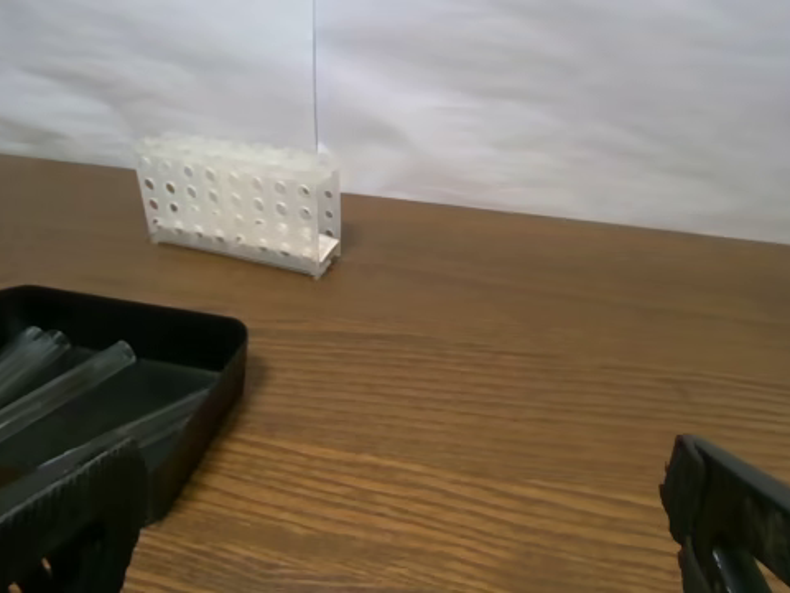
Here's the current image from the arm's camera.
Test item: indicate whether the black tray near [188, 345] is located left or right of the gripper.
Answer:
I'm going with left.
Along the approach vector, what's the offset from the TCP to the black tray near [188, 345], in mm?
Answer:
Roughly 226 mm.
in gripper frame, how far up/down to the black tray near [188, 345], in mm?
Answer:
Shift 122 mm down.
